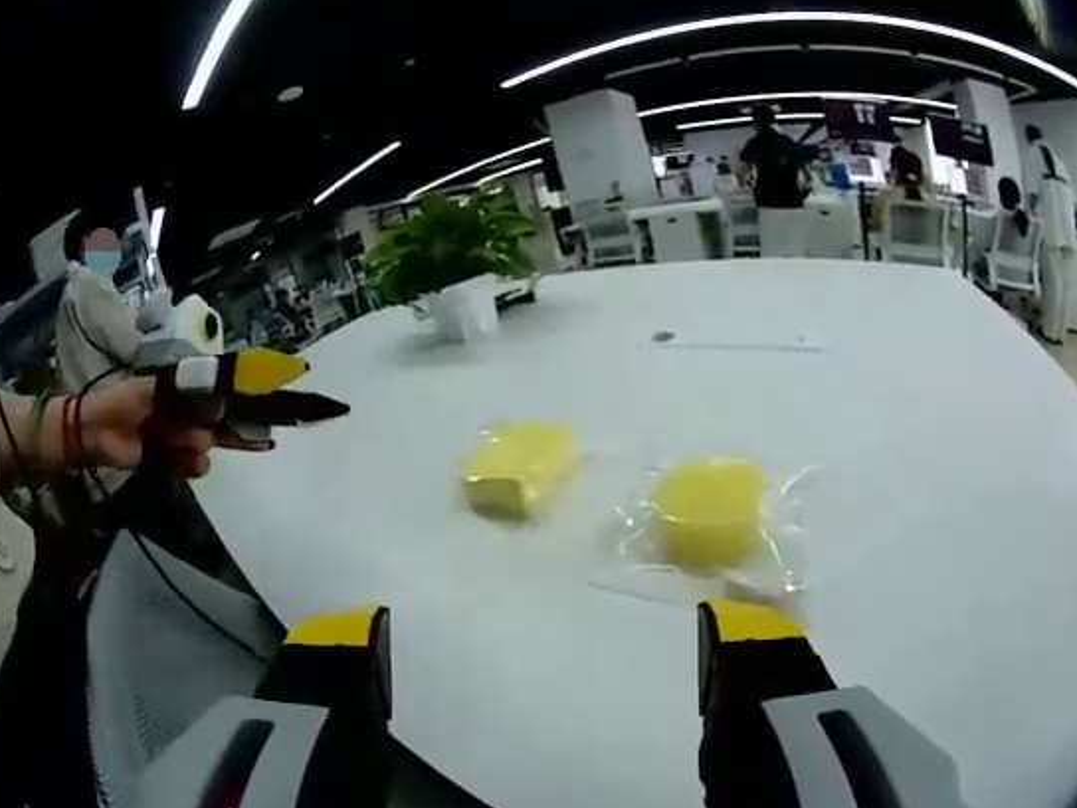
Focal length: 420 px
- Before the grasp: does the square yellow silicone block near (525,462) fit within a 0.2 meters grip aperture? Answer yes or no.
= yes
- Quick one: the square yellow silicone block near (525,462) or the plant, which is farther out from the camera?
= plant
